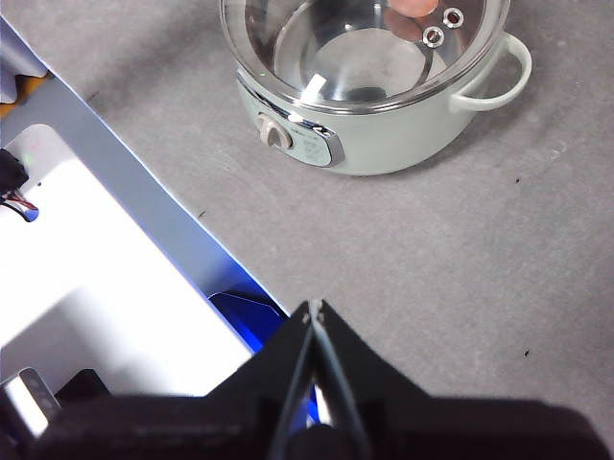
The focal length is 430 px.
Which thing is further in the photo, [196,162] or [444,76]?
[196,162]

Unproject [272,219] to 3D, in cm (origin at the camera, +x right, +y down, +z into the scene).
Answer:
(-4.4, -0.9, 45.7)

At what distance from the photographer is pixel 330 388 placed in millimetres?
98

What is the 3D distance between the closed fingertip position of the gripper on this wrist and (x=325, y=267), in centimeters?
30.1

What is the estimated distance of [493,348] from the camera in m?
0.392

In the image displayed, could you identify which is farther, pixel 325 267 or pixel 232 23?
pixel 325 267

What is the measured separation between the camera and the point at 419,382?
39.2 centimetres

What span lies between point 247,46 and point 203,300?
0.248 meters

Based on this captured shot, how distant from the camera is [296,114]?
34.7 centimetres

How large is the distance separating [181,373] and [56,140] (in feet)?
1.071

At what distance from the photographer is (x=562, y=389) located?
1.229 feet

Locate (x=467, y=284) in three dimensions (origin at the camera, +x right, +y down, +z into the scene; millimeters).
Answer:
(145, 53, 411)

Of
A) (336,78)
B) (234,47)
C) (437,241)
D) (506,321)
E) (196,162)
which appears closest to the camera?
(234,47)

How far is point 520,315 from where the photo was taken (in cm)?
39.6

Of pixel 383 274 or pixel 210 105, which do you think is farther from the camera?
pixel 210 105

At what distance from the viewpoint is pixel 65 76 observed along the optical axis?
548mm

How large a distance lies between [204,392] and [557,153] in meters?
0.420

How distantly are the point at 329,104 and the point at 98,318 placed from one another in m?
0.327

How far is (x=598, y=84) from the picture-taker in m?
0.451

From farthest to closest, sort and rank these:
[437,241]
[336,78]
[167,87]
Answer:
1. [167,87]
2. [336,78]
3. [437,241]

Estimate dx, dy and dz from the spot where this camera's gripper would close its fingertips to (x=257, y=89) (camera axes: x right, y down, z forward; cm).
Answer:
(-4.7, -14.1, 22.3)

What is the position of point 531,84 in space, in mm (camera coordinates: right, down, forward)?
(230, -153, 461)

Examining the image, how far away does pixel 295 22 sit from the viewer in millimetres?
464

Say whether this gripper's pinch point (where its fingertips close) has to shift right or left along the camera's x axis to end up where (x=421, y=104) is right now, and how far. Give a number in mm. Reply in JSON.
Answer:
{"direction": "right", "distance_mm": 81}

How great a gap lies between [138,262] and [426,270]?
0.301 metres

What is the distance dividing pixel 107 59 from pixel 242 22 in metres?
0.261

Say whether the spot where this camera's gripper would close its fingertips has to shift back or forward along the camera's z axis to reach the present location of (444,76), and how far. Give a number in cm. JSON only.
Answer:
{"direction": "forward", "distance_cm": 19.1}
